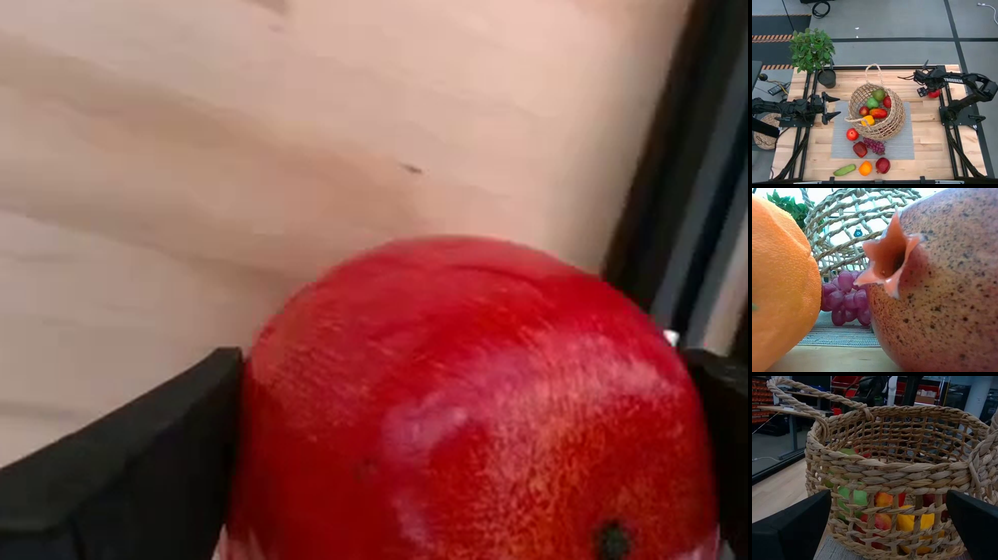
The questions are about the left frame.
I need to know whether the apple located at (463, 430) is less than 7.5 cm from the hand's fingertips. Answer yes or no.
Yes.

